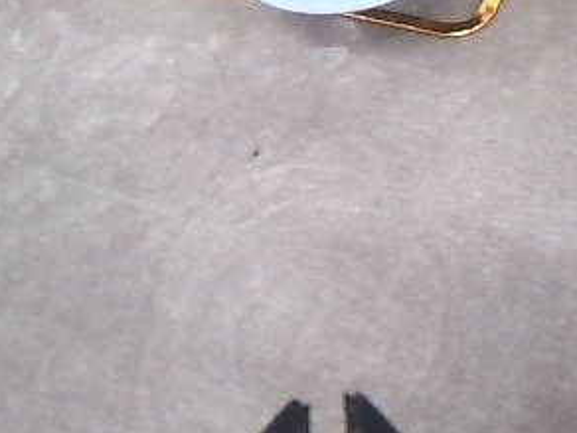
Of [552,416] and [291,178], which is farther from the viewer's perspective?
[291,178]

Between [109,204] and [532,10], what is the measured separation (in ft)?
0.517

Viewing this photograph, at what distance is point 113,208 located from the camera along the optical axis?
30.3cm

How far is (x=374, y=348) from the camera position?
0.253m

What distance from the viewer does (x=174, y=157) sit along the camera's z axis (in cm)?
30.8

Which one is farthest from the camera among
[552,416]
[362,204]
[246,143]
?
[246,143]

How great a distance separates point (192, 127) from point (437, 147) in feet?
0.284

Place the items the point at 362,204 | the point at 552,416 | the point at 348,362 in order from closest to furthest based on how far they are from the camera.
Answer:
the point at 552,416 → the point at 348,362 → the point at 362,204

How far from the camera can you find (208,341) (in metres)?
0.269

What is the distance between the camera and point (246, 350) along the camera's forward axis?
0.264 metres

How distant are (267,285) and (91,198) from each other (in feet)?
0.247

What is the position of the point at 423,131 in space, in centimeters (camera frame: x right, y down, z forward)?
(4.4, -2.8, 28.7)

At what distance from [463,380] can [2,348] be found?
0.144 metres

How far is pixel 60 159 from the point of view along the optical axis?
321mm

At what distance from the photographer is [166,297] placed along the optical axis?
0.919 ft

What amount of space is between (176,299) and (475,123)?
110mm

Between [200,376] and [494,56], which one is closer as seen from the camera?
[200,376]

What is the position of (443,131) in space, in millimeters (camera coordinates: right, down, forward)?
(50, -27, 285)

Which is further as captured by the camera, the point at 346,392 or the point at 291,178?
the point at 291,178

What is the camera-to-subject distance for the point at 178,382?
0.867 feet

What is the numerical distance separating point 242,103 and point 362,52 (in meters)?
0.046

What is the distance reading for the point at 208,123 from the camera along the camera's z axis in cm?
31.2

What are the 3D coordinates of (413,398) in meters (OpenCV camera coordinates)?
(0.034, 0.050, 0.243)
